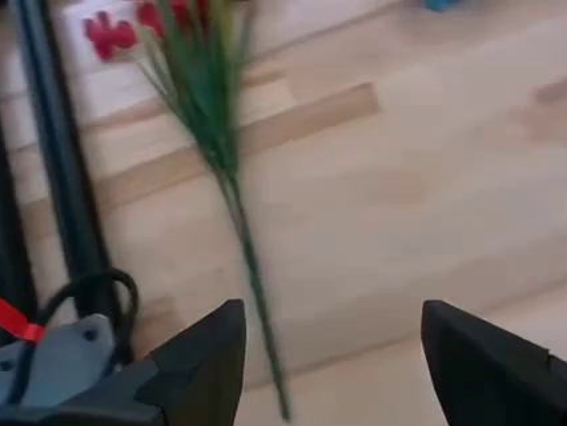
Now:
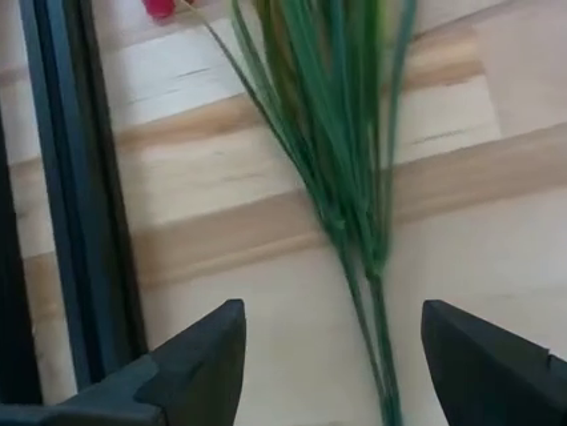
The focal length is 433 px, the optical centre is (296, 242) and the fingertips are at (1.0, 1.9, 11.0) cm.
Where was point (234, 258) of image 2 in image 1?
[156, 187]
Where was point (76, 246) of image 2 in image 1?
[62, 191]
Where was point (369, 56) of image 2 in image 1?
[220, 70]
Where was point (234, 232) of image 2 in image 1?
[155, 172]
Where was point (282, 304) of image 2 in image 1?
[185, 208]
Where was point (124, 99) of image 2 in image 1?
[84, 105]
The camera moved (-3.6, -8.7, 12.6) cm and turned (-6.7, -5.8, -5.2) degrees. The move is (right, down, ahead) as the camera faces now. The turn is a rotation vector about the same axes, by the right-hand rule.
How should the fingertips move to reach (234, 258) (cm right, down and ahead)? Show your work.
Same point in image 1: (156, 187)
Lens distortion: small
With the camera's turn undone = (156, 187) rotated by (6.7, 5.8, 5.2) degrees = (208, 126)
Shift in y = 126 - 258 = -132 px
Pixels from centre = 126 - 242 = -116 px
Depth = (focal length * move down - pixels from centre * move ahead) / shift = (433 * (-8.7) - (-116) * 12.6) / (-132) = (-3767.1 - (-1461.6)) / (-132) = -2305.5 / (-132) = 17.5 cm
Right of the camera = (x - centre x) * depth / focal length = (234 - 296) * 17.5 / 433 = -2.5 cm
Down from the camera = (y - centre y) * depth / focal length = (258 - 242) * 17.5 / 433 = 0.6 cm
Offset = (right, down, depth) - fingertips = (-2.5, 0.6, 17.5) - (1.0, 1.9, 11.0) = (-3.5, -1.3, 6.5) cm
Between the fingers? no
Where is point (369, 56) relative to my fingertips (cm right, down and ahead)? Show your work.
Same point in image 1: (220, 70)
Lens distortion: small
With the camera's turn undone = (220, 70) rotated by (6.7, 5.8, 5.2) degrees = (280, 6)
Shift in x = 280 - 369 = -89 px
Pixels from centre = 280 - 296 = -16 px
Depth = (focal length * move right - pixels from centre * move ahead) / shift = (433 * (-3.6) - (-16) * 12.6) / (-89) = (-1558.8 - (-201.6)) / (-89) = -1357.2 / (-89) = 15.2 cm
Right of the camera = (x - centre x) * depth / focal length = (369 - 296) * 15.2 / 433 = 2.6 cm
Down from the camera = (y - centre y) * depth / focal length = (56 - 242) * 15.2 / 433 = -6.5 cm
Offset = (right, down, depth) - fingertips = (2.6, -6.5, 15.2) - (1.0, 1.9, 11.0) = (1.6, -8.4, 4.2) cm
Between the fingers? no
